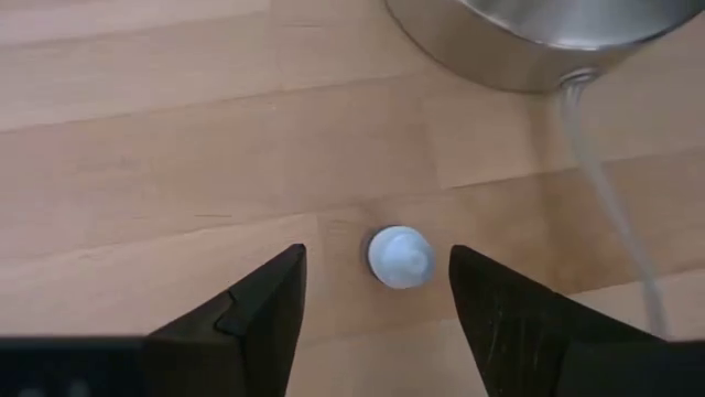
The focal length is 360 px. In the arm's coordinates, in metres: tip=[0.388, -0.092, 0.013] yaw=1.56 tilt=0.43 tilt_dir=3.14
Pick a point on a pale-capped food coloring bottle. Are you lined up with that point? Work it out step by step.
Pale-capped food coloring bottle: pixel (401, 257)
Spot straight below the gripper: (386, 260)
Error right in the image ≈ 0.004 m
Error up in the image ≈ 0.001 m
Image right, in the arm's axes = (cos(yaw), sin(yaw)) = (cos(1.56), sin(1.56)) = (0.011, 1.000)
Image up, in the arm's axes = (-sin(yaw), cos(yaw)) = (-1.000, 0.011)
Move = error right × image right + error up × image up = 0.004 × (0.011, 1.000) + 0.001 × (-1.000, 0.011) = (-0.001, 0.004) m
Target = tip + move = (0.388, -0.092) + (-0.001, 0.004) = (0.387, -0.088) m
Length of the move = √((-0.001)² + 0.004²) = 0.004 m
Lined up (within 0.02 m)? 0.004 < 0.02, so yes
